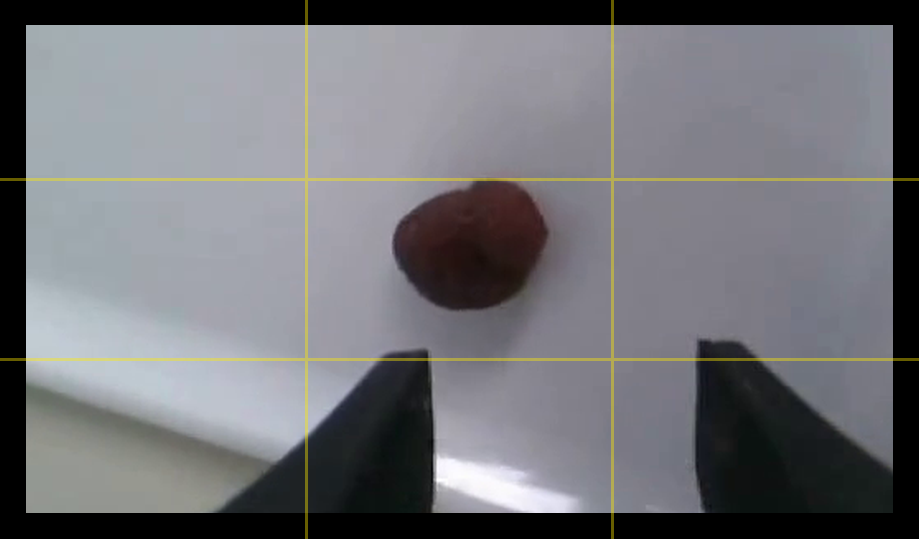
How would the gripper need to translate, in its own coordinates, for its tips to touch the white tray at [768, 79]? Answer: right: 4 centimetres, then up: 4 centimetres, then forward: 5 centimetres
